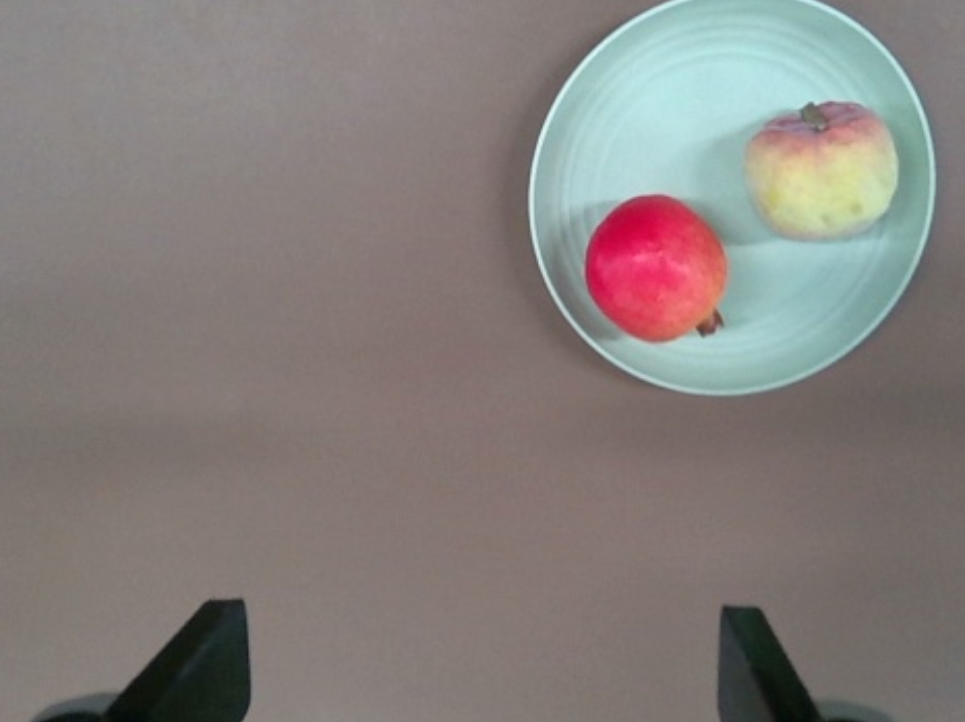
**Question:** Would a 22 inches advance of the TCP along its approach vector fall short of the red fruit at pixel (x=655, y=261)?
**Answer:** no

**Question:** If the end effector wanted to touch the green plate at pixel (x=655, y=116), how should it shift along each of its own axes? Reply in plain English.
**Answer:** Approximately 3.1 inches to the right, 5.8 inches up and 12.4 inches forward.

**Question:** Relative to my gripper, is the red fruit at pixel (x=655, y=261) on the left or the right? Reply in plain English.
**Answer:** right

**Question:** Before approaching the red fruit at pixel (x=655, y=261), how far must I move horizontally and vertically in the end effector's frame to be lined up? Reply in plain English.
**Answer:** The in-plane displacement from the gripper axis to the red fruit at pixel (x=655, y=261) amounts to 2.8 inches to the right and 2.6 inches up.

